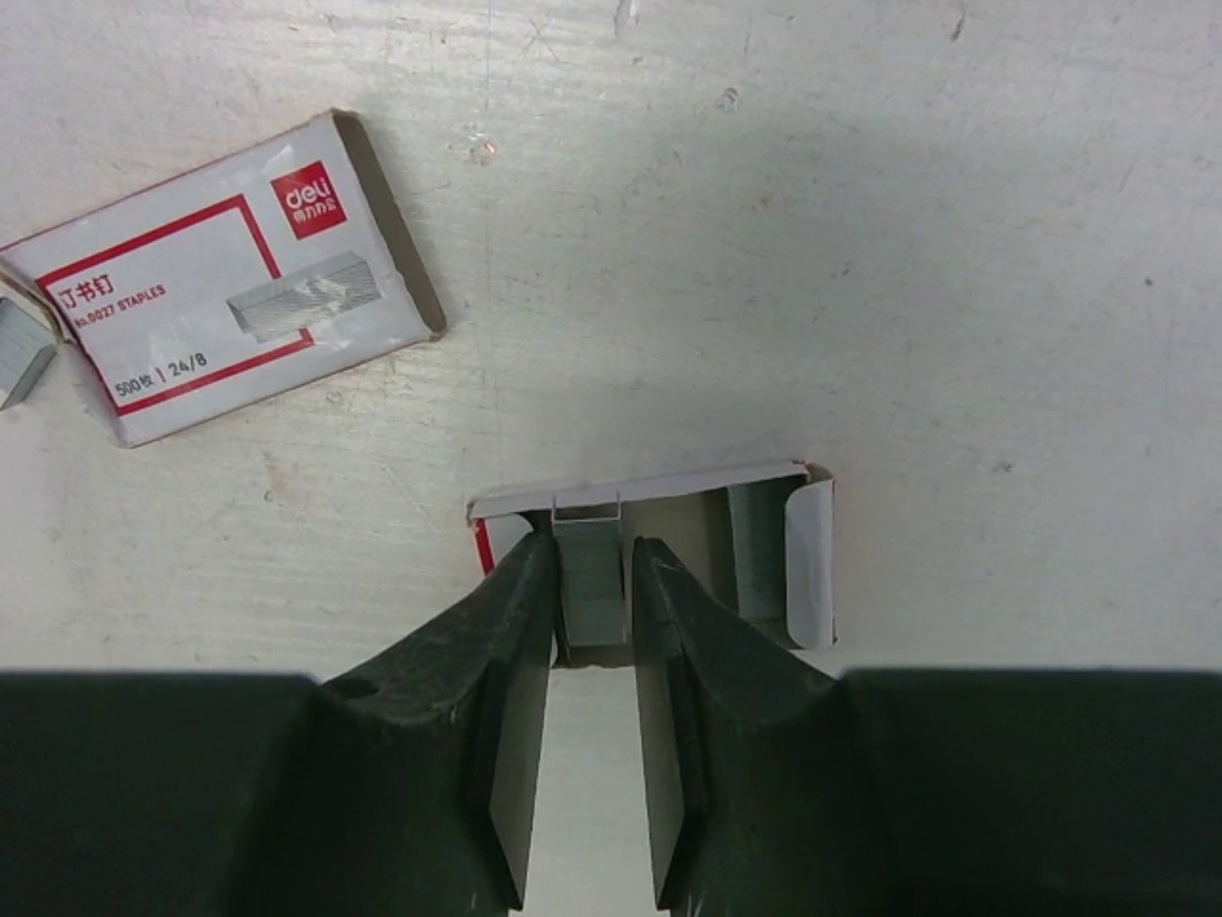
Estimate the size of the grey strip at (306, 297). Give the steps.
Real size ≈ 2.5 cm
Edge pixels: (239, 324), (371, 272)
Size in pixels = √((371 − 239)² + (324 − 272)²) = 142 px
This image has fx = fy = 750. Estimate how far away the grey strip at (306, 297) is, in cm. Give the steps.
Depth = focal length × real size ÷ size in pixels = 750 × 2.5 ÷ 142 = 13.2 cm
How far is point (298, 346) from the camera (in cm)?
13.1
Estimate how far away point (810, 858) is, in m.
0.037
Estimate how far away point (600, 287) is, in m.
0.138
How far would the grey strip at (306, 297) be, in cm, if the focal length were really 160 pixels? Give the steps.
Depth = focal length × real size ÷ size in pixels = 160 × 2.5 ÷ 142 = 2.8 cm
